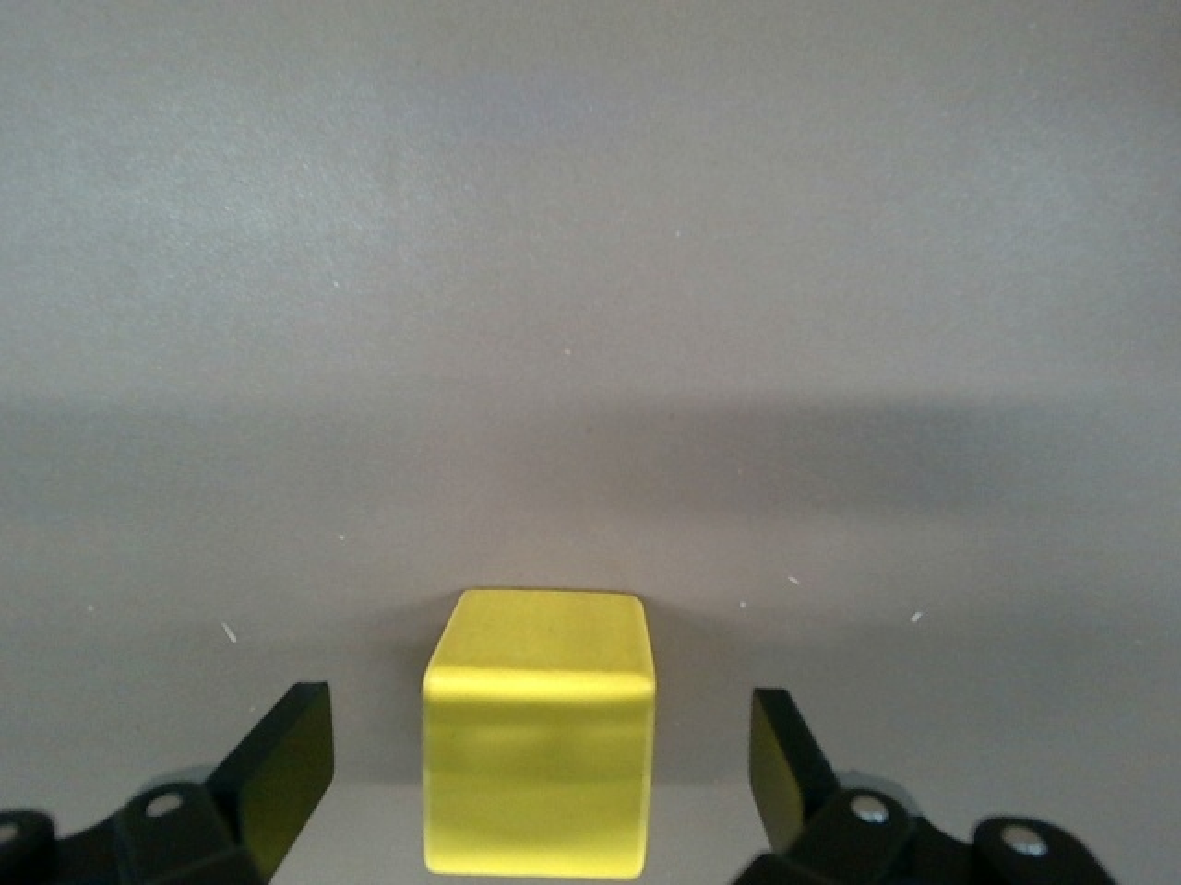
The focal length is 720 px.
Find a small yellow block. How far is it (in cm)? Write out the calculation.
Location: (539, 756)
Endpoints: (423, 733), (654, 733)
Apparent size = 654 - 423 = 231 px
Physical size ~ 4.9 cm
Distance = focal length * physical size / apparent size = 720 * 4.9 / 231 = 15.3 cm
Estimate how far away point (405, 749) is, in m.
0.206
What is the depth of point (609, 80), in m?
0.173
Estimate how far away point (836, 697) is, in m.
0.203
